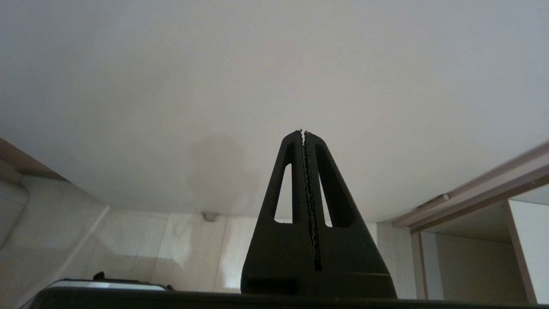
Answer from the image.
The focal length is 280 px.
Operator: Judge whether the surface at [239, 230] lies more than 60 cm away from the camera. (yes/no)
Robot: Yes.
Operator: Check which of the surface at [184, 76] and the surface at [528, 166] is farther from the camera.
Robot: The surface at [528, 166].
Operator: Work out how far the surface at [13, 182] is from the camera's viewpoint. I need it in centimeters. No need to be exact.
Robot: 91 cm.
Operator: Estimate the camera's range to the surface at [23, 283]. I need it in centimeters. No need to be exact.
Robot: 85 cm.
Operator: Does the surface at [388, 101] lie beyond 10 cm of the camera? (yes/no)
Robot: Yes.
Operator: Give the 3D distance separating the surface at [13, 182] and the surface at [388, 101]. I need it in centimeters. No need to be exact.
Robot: 117 cm.
